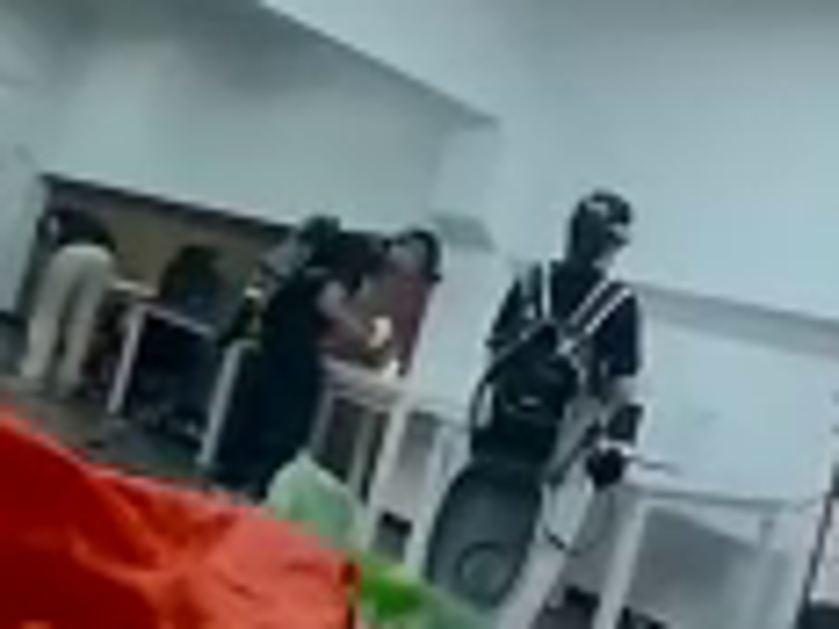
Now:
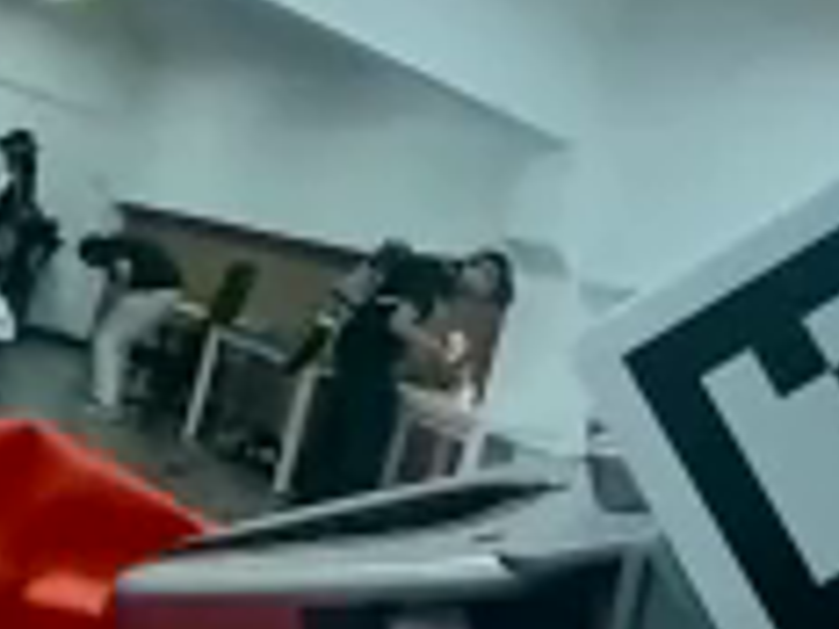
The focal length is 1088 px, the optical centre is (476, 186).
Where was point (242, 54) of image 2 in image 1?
[168, 25]
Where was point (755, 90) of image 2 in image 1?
[682, 69]
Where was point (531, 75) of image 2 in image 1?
[458, 52]
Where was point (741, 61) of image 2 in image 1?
[668, 41]
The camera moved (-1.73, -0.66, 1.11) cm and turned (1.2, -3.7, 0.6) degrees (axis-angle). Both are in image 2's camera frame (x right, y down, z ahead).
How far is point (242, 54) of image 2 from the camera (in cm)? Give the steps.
Match in image 1: (168, 25)
Lens distortion: small
With the camera's turn undone = (168, 25) rotated by (-1.2, 3.7, -0.6) degrees = (242, 53)
Shift in y = 53 - 54 = -1 px, too small to triangulate
Depth: about 562.5 cm
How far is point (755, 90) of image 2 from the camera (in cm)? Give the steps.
Match in image 1: (682, 69)
Lens distortion: small
With the camera's turn undone = (682, 69) rotated by (-1.2, 3.7, -0.6) degrees = (754, 88)
Shift in y = 88 - 90 = -2 px, too small to triangulate
Depth: about 475.3 cm
